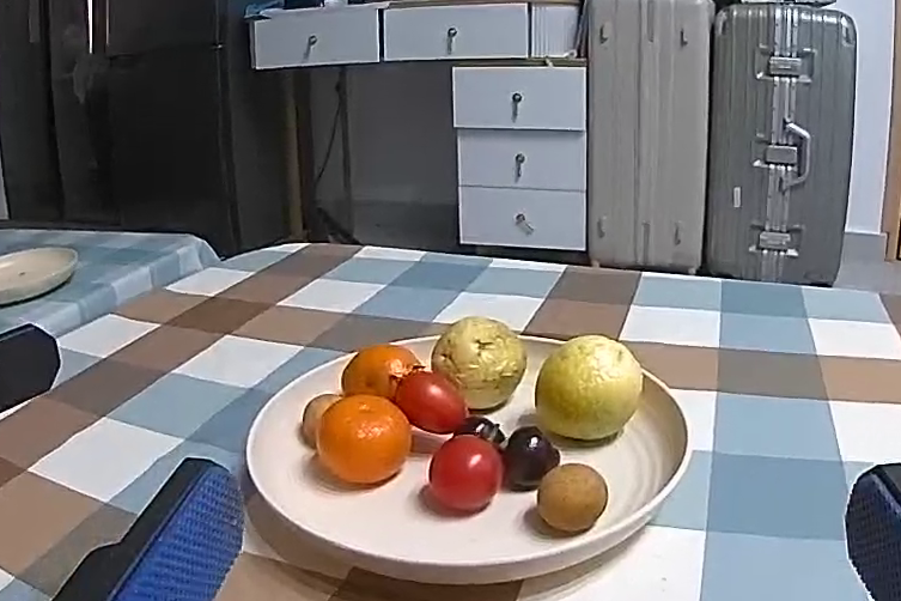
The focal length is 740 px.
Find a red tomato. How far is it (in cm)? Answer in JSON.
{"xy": [467, 468], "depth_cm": 28.8}
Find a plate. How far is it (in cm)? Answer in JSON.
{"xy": [381, 528], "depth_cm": 28.1}
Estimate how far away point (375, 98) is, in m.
2.359
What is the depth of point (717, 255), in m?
1.812
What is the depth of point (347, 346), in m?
0.467
